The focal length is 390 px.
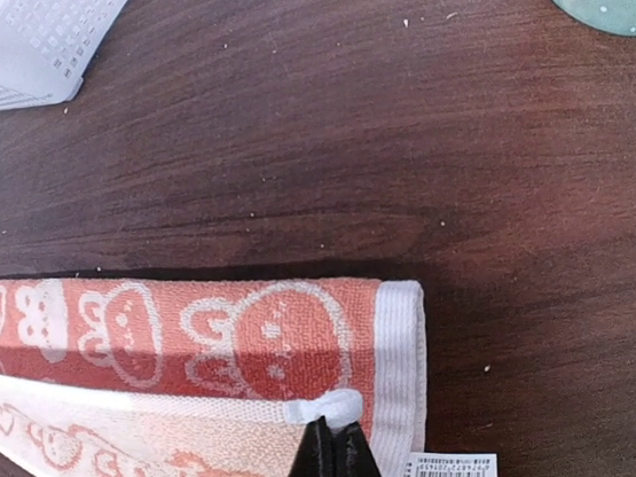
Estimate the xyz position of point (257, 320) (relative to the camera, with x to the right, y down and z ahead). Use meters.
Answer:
(-0.023, 0.031, 0.143)

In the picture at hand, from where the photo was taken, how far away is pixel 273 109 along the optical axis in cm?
18.1

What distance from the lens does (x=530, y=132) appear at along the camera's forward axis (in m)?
0.14

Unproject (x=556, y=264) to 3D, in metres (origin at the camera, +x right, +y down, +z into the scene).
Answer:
(0.085, 0.010, 0.121)

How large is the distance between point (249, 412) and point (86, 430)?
0.10m

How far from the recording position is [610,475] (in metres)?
0.09

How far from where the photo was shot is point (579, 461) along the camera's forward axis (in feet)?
0.33

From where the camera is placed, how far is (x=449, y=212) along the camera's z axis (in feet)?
0.46

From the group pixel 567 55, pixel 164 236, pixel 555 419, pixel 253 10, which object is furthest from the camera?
pixel 253 10

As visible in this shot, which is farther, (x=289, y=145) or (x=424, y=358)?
(x=289, y=145)

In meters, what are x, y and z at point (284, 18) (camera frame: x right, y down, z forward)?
(-0.020, -0.126, 0.198)

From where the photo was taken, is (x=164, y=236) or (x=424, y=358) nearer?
(x=424, y=358)

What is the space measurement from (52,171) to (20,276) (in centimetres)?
8.1

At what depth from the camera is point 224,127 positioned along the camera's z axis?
189mm

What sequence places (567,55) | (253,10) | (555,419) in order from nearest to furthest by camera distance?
(555,419)
(567,55)
(253,10)

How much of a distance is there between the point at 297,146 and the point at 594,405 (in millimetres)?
160

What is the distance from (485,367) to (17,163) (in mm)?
374

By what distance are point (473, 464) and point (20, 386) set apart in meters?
0.22

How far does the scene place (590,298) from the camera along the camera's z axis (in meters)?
0.11

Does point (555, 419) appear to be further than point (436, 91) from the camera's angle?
No

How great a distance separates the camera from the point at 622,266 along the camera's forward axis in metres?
0.11

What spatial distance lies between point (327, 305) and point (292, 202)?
4.9 centimetres

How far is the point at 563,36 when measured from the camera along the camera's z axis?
14.0cm
